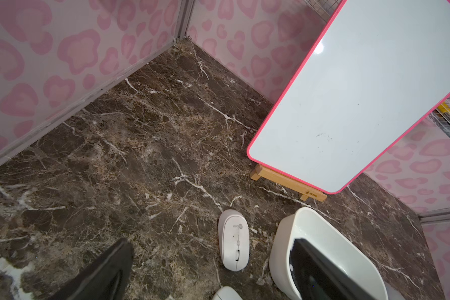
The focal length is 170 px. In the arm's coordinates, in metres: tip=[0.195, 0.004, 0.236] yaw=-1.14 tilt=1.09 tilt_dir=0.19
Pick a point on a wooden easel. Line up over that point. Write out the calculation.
Wooden easel: pixel (260, 171)
Spot straight below the gripper: (155, 259)
Offset right in the image ≈ 0.188 m
Offset up in the image ≈ 0.153 m
Image right, in the arm's axes = (cos(yaw), sin(yaw)) = (cos(-1.14), sin(-1.14)) = (0.418, -0.909)
Image up, in the arm's axes = (-sin(yaw), cos(yaw)) = (0.909, 0.418)
Move = offset right × image right + offset up × image up = 0.188 × (0.418, -0.909) + 0.153 × (0.909, 0.418) = (0.218, -0.107) m
Target = tip + move = (0.195, 0.004) + (0.218, -0.107) = (0.413, -0.103) m
Length of the move = √(0.218² + (-0.107)²) = 0.243 m
Lined up to begin with (within 0.02 m)? 0.243 ≥ 0.02, so no
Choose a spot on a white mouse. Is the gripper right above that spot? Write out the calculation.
White mouse: pixel (233, 235)
Spot straight below the gripper: (155, 259)
Offset right in the image ≈ 0.128 m
Offset up in the image ≈ 0.036 m
Image right, in the arm's axes = (cos(yaw), sin(yaw)) = (cos(-1.14), sin(-1.14)) = (0.418, -0.909)
Image up, in the arm's axes = (-sin(yaw), cos(yaw)) = (0.909, 0.418)
Move = offset right × image right + offset up × image up = 0.128 × (0.418, -0.909) + 0.036 × (0.909, 0.418) = (0.086, -0.101) m
Target = tip + move = (0.195, 0.004) + (0.086, -0.101) = (0.281, -0.097) m
Length of the move = √(0.086² + (-0.101)²) = 0.133 m
Lined up (within 0.02 m)? 0.133 ≥ 0.02, so no
